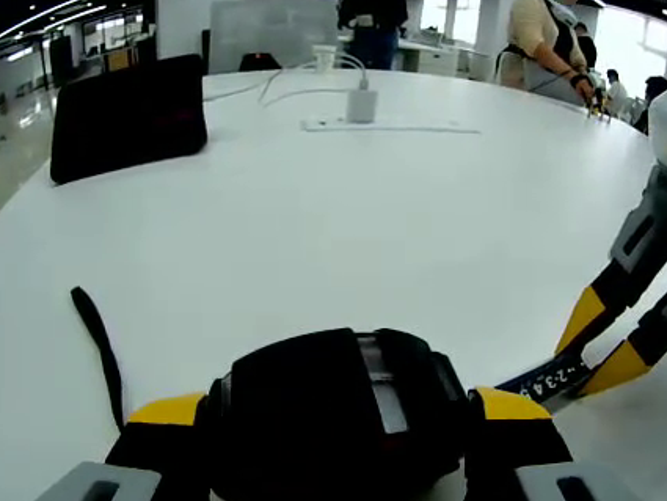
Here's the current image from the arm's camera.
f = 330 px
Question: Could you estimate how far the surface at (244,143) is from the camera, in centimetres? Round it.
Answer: 42 centimetres

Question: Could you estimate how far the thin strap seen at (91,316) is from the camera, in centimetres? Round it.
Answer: 18 centimetres

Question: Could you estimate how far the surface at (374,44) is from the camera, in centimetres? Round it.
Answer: 234 centimetres

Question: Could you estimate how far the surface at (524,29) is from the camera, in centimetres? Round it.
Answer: 101 centimetres

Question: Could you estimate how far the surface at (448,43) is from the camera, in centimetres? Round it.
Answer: 512 centimetres

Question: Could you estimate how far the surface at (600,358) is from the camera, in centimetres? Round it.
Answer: 17 centimetres

